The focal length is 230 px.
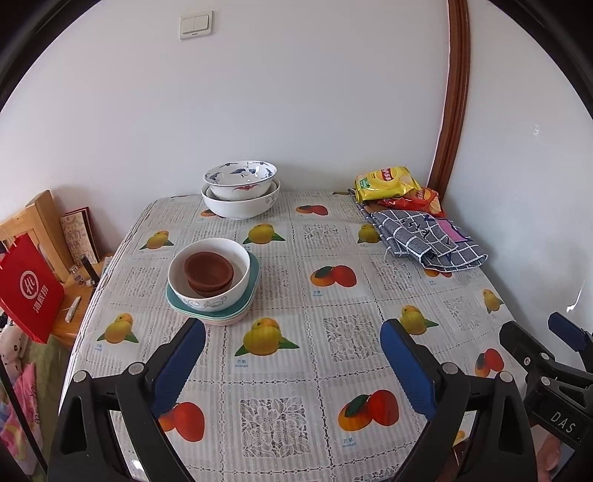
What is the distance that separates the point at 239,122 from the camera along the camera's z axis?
1.750 feet

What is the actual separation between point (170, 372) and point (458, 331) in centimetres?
42.7

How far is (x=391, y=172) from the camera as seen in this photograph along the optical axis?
573 mm

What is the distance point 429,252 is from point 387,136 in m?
0.409

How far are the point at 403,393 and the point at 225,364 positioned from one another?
0.807ft

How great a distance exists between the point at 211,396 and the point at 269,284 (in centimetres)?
20.8

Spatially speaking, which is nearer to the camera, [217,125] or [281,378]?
[281,378]

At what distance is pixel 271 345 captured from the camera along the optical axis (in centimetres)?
30.2

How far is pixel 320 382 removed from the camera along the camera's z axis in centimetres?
26.2

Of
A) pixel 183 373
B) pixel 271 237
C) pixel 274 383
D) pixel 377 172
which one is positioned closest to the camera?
pixel 183 373

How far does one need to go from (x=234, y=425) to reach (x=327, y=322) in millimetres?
201

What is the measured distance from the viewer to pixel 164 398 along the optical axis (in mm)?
64

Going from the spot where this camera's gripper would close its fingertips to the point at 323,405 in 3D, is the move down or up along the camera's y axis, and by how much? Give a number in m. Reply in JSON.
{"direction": "down", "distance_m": 0.147}

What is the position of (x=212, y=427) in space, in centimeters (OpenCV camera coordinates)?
(-9.6, 20.1, 20.4)

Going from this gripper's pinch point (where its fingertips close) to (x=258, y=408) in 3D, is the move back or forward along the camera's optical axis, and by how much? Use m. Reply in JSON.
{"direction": "forward", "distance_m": 0.101}

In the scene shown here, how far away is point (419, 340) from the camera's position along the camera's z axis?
30.4cm

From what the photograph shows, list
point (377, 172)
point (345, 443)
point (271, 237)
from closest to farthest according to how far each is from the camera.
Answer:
point (345, 443)
point (271, 237)
point (377, 172)

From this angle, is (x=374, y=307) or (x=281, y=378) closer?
(x=281, y=378)

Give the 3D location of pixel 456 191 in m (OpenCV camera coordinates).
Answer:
(0.578, -0.235, 0.630)

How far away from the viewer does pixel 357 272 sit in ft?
1.375

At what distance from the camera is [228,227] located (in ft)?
1.661

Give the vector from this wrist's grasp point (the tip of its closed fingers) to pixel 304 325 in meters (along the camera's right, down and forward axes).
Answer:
(0.018, 0.065, 0.200)

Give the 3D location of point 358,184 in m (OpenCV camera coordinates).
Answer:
(0.185, -0.209, 0.605)

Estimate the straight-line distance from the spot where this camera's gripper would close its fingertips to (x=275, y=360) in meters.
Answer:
0.186

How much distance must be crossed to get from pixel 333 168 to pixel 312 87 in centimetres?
26.2

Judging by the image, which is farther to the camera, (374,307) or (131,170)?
(131,170)

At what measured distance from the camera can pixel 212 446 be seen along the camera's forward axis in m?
0.185
